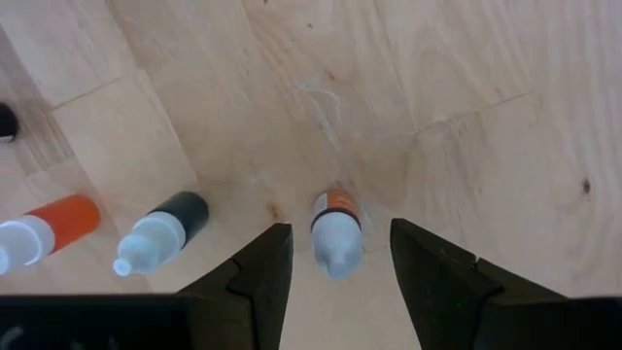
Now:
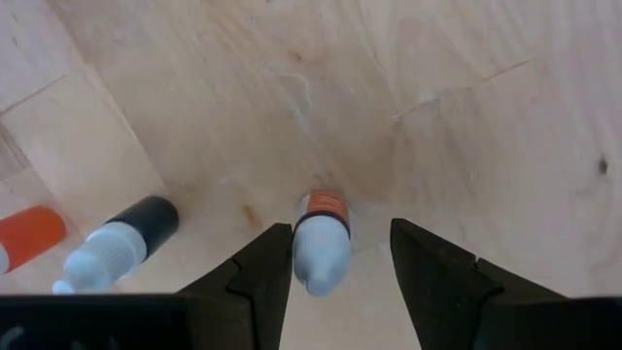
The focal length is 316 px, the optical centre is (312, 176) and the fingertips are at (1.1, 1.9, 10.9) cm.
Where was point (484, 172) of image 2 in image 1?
[485, 186]
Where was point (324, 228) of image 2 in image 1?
[340, 223]
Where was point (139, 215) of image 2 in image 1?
[178, 207]
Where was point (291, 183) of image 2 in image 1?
[313, 184]
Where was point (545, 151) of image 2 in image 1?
[538, 171]
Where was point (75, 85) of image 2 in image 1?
[126, 87]
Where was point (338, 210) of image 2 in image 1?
[352, 208]
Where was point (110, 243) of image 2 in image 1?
[160, 229]
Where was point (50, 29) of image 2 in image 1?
[110, 36]
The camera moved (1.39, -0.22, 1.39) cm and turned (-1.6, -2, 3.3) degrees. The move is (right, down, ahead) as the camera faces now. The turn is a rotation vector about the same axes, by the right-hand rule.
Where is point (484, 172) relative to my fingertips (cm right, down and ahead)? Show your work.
Same point in image 1: (485, 186)
Lens distortion: small
Without the rotation = (485, 186) rotated by (1.6, 2, -3.3) degrees = (500, 167)
Disparity in x = 500 − 484 = 16 px
Pixels from centre = 500 − 312 = 188 px
Depth = (focal length × move right − pixels from centre × move ahead) / disparity = (316 × 1.39 − 188 × 1.39) / 16 = (439.24 − 261.32) / 16 = 177.92 / 16 = 11.1 cm
Right of the camera = (x − centre x) × depth / focal length = (484 − 312) × 11.1 / 316 = 6.0 cm
Down from the camera = (y − centre y) × depth / focal length = (172 − 176) × 11.1 / 316 = -0.1 cm
Offset = (right, down, depth) − fingertips = (6.0, -0.1, 11.1) − (1.1, 1.9, 10.9) = (4.9, -2.0, 0.2) cm
Would closing now pinch that exact spot? no
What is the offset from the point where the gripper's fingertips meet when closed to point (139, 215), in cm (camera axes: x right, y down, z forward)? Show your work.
Same point in image 1: (178, 207)
Lens distortion: small
Without the rotation = (178, 207) rotated by (1.6, 2, -3.3) degrees = (193, 205)
Disparity in x = 193 − 139 = 54 px
Pixels from centre = 193 − 312 = -119 px
Depth = (focal length × move right − pixels from centre × move ahead) / disparity = (316 × 1.39 − (-119) × 1.39) / 54 = (439.24 − (-165.41)) / 54 = 604.65 / 54 = 11.2 cm
Right of the camera = (x − centre x) × depth / focal length = (139 − 312) × 11.2 / 316 = -6.1 cm
Down from the camera = (y − centre y) × depth / focal length = (215 − 176) × 11.2 / 316 = 1.4 cm
Offset = (right, down, depth) − fingertips = (-6.1, 1.4, 11.2) − (1.1, 1.9, 10.9) = (-7.2, -0.5, 0.3) cm
Would closing now pinch that exact spot? no
